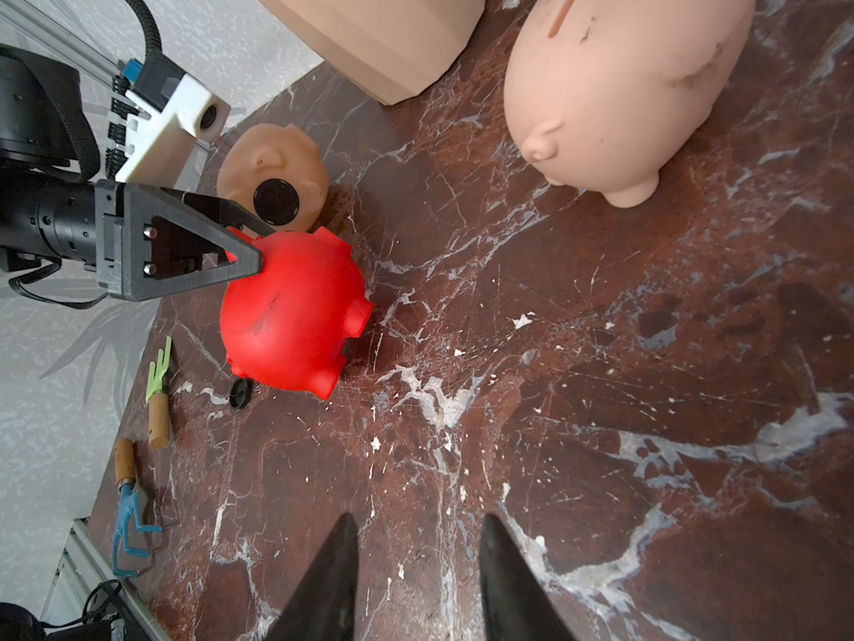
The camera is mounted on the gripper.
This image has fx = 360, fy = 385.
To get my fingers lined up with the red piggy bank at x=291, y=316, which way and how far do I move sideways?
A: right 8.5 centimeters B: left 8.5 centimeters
B
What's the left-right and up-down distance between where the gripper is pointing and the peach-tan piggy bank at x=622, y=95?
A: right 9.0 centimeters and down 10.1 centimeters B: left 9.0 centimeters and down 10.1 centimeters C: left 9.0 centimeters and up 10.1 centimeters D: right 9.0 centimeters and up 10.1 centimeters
D
